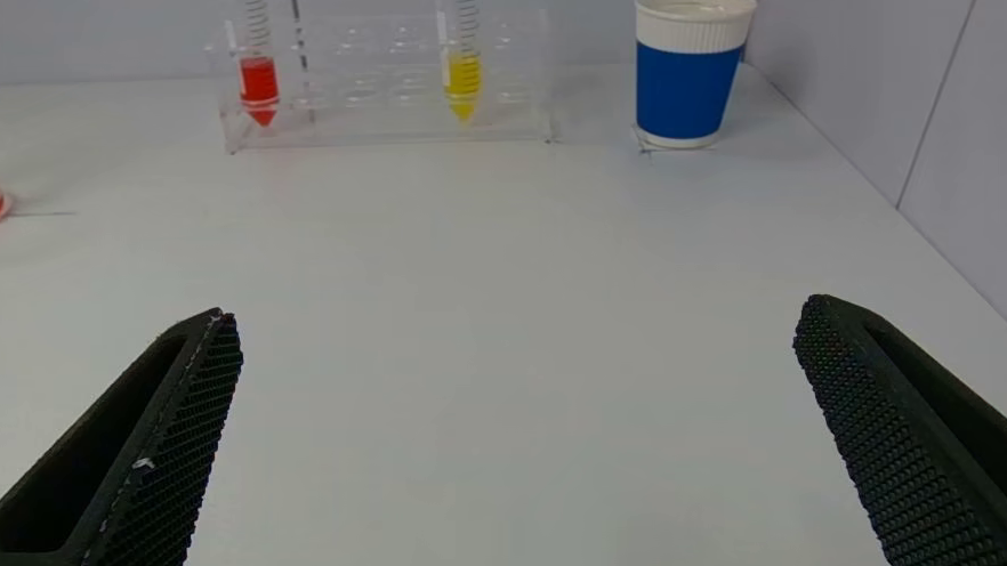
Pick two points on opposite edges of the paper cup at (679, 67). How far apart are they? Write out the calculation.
Actual span ≈ 6.3 cm
Edge pixels: (637, 67), (736, 67)
Span in the image = 736 − 637 = 99 px
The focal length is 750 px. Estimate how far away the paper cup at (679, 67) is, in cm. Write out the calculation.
Distance = focal length × actual span / span in the image = 750 × 6.3 / 99 = 47.7 cm
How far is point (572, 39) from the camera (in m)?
0.66
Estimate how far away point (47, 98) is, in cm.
65.0
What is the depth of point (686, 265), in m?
0.40
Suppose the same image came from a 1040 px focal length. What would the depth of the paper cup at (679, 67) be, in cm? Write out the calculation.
Distance = focal length × actual span / span in the image = 1040 × 6.3 / 99 = 66.2 cm
